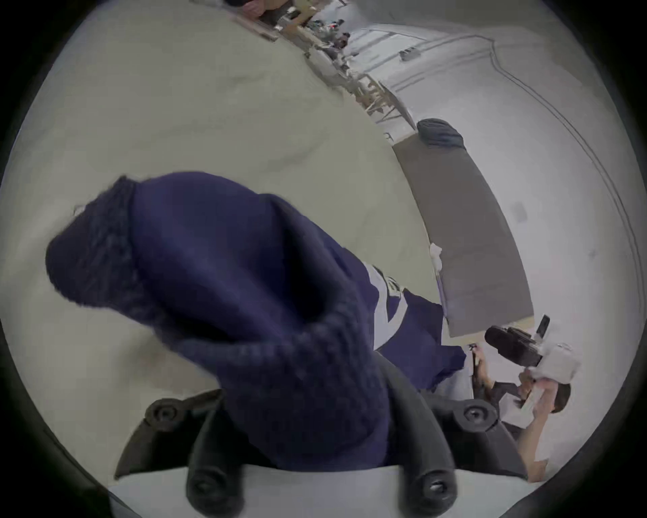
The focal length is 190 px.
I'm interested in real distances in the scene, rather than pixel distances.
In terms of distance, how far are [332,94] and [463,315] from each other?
89.3 cm

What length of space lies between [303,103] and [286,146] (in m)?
0.153

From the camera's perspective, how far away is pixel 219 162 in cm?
11.4

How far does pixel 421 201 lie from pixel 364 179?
65.6 cm

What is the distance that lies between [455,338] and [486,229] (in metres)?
0.456

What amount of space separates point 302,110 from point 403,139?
103.5 centimetres

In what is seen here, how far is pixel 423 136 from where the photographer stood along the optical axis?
79.1 cm

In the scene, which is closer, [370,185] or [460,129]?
[370,185]

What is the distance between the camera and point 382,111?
74.33 inches

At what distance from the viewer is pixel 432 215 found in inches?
30.65

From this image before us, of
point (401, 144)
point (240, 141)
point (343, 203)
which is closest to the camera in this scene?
point (240, 141)

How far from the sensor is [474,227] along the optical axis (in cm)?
63.1

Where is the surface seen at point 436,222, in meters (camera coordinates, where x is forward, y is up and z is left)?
(0.760, 0.168, -0.505)

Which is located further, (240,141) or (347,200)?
(347,200)

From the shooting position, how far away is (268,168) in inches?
5.91

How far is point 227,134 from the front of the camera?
0.123 metres

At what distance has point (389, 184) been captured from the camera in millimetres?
474

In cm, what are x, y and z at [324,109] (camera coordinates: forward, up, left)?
(30.5, 29.7, 0.0)

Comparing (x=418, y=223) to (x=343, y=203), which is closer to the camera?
(x=343, y=203)

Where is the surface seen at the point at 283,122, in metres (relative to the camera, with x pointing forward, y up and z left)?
(0.185, 0.161, 0.048)

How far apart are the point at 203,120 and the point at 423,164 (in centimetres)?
103.9

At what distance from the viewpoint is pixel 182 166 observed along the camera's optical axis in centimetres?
9.0

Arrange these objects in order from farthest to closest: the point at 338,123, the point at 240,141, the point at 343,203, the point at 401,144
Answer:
the point at 401,144
the point at 338,123
the point at 343,203
the point at 240,141
